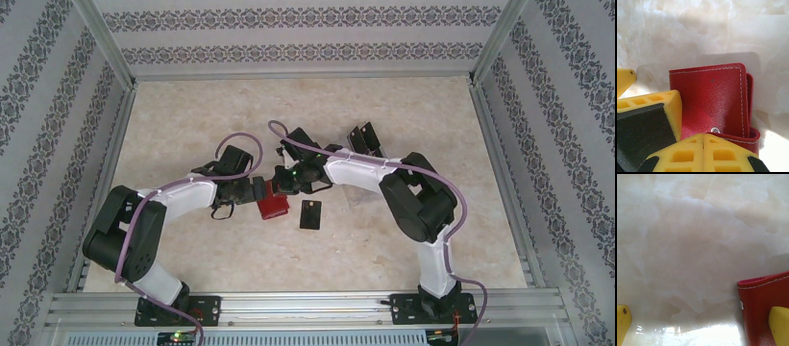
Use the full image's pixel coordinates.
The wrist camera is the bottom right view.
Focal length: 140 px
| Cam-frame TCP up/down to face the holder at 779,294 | up |
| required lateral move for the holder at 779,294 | right |
